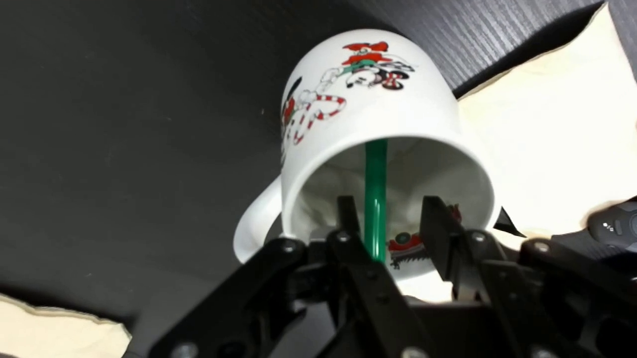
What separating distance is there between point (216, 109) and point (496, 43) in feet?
0.57

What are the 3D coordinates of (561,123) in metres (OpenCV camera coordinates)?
(0.159, -0.038, 0.242)

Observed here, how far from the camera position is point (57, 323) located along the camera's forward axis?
14.03 inches

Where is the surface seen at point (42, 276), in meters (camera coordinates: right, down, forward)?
(-0.249, 0.086, 0.326)

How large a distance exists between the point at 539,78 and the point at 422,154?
0.276ft

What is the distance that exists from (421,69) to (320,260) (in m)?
0.10

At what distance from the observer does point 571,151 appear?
0.844 ft

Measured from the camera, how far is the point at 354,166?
0.25 metres

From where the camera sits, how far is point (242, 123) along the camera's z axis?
24.1 cm

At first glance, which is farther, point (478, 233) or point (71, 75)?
point (71, 75)

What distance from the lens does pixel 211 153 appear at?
0.25m

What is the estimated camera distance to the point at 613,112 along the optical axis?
240 mm

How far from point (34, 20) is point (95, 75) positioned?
0.124 ft

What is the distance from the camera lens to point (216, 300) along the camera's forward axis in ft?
0.31

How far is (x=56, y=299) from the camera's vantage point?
1.133 feet

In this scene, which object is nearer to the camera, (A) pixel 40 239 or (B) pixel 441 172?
(B) pixel 441 172

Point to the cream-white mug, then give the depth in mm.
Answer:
(368, 117), 132 mm

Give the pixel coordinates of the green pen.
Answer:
[375,199]

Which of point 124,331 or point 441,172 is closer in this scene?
point 441,172
